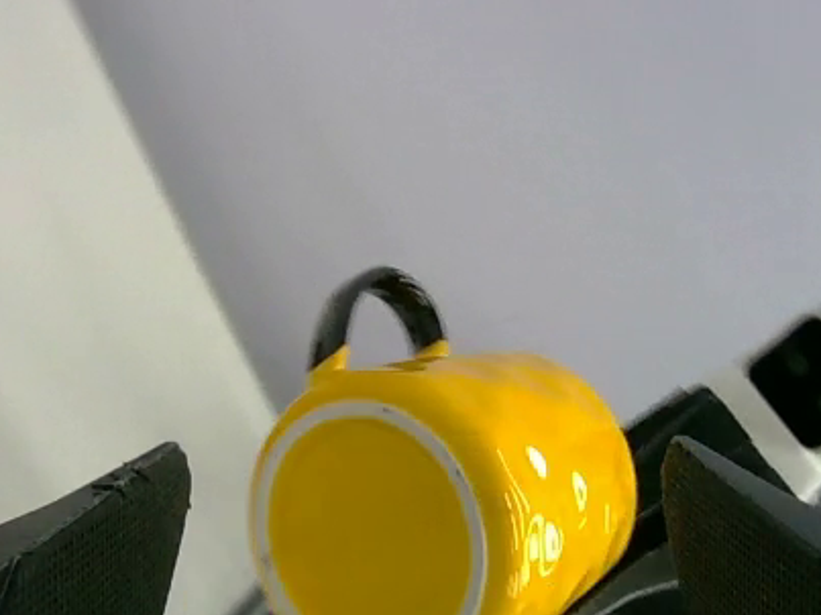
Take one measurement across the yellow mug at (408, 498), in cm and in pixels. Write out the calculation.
True span ≈ 9.3 cm
Edge pixels: (278, 421), (574, 597)
Apparent span = √((574 - 278)² + (597 - 421)²) = 344 px
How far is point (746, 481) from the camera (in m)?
0.118
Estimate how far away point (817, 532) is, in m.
0.096
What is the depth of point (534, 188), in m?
0.741
